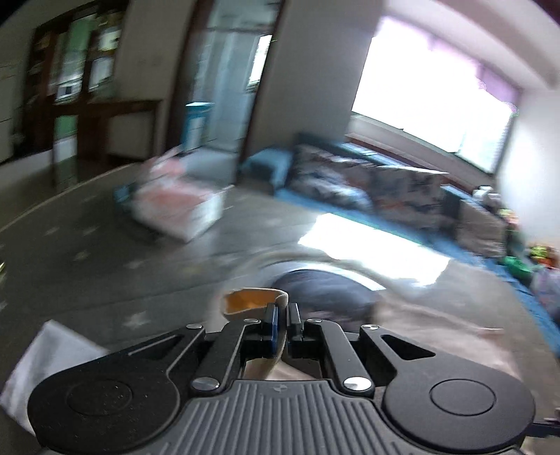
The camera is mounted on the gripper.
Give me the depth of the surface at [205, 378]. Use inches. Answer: 2.5 in
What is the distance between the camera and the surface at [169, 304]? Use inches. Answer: 10.9 in
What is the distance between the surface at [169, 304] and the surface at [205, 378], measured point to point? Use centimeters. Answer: 24.0 cm
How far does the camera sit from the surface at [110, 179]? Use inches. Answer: 20.1 in
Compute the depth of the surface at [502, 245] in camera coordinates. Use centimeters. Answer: 174.0 cm
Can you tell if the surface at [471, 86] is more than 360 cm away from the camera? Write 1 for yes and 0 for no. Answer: 0
